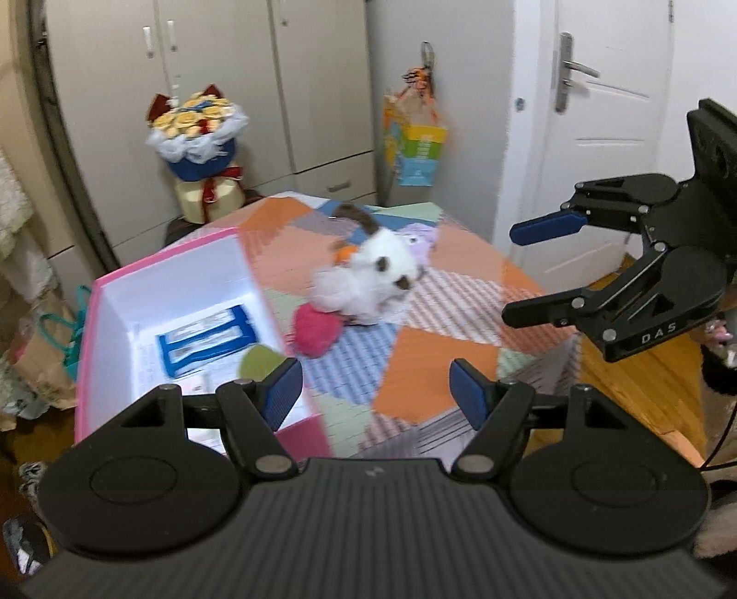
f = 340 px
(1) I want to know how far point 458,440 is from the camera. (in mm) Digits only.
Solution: 347
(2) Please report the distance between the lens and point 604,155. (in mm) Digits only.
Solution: 890
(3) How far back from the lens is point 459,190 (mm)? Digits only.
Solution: 955
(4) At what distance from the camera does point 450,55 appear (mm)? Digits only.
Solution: 758
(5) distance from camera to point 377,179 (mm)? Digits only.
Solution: 1401
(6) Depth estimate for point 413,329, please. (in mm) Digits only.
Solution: 412
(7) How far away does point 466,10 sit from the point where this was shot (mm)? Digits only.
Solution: 631
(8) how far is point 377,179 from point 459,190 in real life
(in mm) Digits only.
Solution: 528
